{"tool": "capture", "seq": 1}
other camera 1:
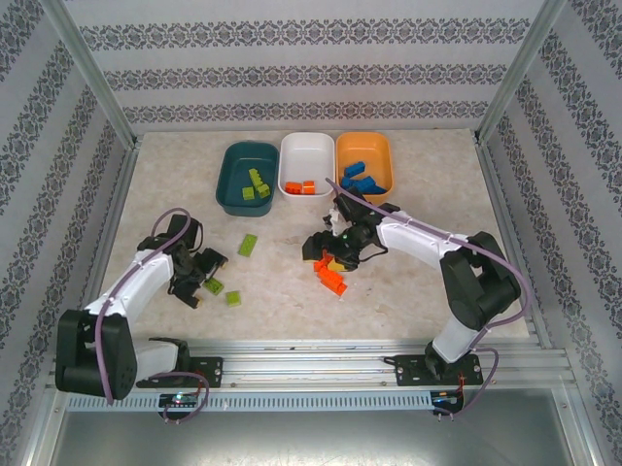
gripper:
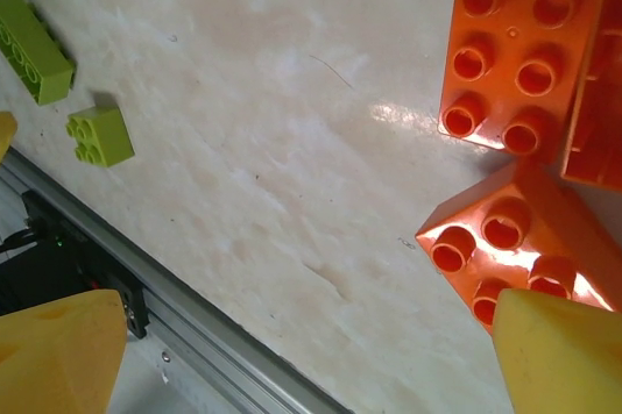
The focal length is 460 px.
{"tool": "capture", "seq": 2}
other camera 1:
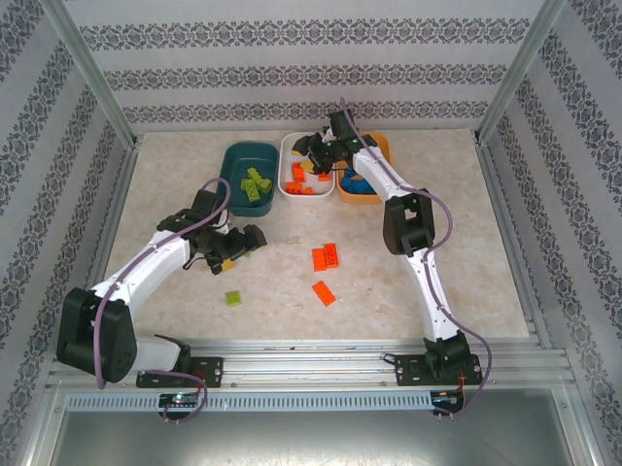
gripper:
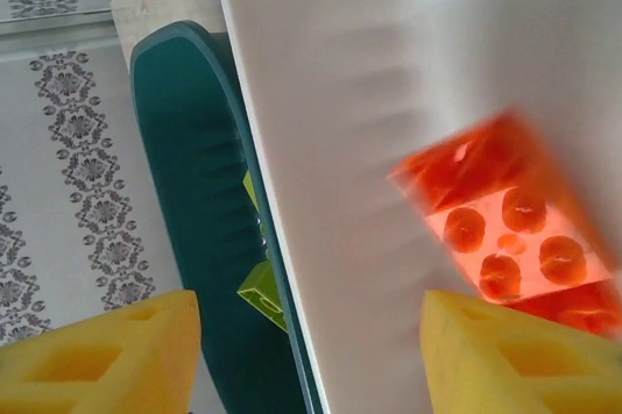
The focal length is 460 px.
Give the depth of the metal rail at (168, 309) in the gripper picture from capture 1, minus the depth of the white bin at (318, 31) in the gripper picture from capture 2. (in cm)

21.0

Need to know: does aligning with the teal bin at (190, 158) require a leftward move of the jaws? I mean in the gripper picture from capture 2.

Yes

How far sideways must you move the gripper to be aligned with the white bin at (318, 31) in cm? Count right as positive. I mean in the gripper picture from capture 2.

0.4

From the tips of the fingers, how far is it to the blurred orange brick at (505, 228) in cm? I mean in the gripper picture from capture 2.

6.0

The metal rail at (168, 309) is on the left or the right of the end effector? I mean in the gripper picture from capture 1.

left

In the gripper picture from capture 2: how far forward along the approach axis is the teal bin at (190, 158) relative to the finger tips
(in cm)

19.0

